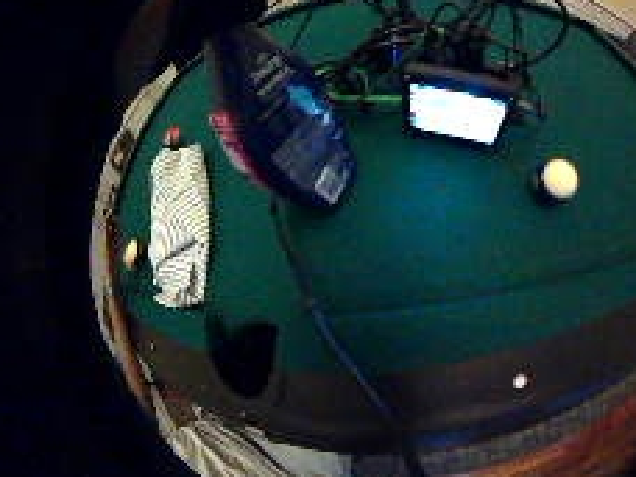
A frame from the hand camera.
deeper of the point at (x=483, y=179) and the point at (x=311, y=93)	point at (x=483, y=179)
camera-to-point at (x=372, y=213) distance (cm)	26
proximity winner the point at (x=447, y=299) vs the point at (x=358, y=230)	point at (x=447, y=299)
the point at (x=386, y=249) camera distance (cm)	24
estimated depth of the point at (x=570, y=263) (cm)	14
